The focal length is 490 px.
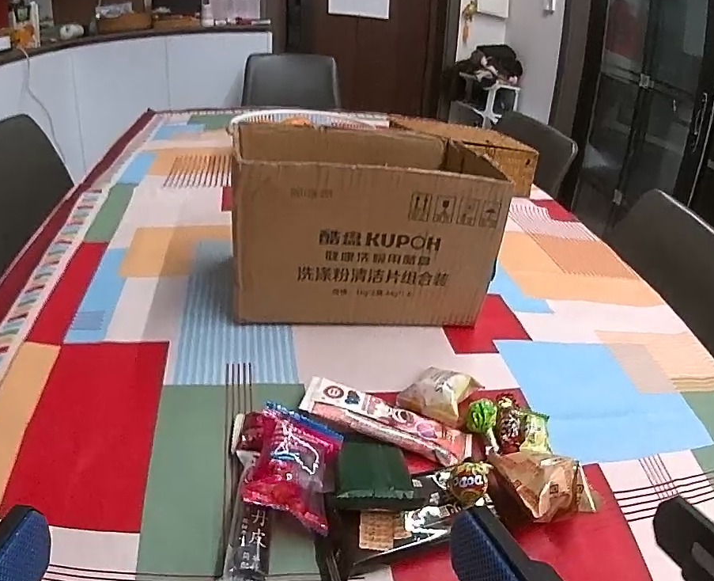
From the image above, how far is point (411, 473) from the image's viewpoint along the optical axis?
0.962 ft

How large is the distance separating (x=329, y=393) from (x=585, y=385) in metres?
0.26

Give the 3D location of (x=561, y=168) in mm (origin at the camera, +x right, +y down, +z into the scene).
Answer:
(445, -271, 962)

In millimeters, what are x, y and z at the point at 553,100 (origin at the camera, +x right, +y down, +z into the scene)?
(936, -885, 2003)

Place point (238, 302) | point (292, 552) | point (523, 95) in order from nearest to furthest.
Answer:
1. point (292, 552)
2. point (238, 302)
3. point (523, 95)

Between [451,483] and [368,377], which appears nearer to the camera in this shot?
[451,483]

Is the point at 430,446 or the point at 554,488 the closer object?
the point at 554,488

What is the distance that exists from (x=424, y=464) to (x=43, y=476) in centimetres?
25.8

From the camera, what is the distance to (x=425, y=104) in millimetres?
2665

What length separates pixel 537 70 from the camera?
6.923 ft

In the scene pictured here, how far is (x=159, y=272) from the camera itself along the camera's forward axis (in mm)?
481

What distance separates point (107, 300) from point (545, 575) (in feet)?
1.48

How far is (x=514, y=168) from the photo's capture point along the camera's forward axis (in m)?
0.84

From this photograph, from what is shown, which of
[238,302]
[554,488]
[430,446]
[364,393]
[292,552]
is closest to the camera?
[292,552]

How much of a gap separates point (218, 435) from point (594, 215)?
6.894ft

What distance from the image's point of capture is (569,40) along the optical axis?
181.5 centimetres

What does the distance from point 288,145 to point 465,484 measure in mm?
360

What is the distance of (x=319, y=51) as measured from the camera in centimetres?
242.4

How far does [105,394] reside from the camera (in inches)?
12.74

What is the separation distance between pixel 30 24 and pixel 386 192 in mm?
1866

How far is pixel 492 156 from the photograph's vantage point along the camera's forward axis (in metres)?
0.81

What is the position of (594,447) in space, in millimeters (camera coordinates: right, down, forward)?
(201, 116, 352)
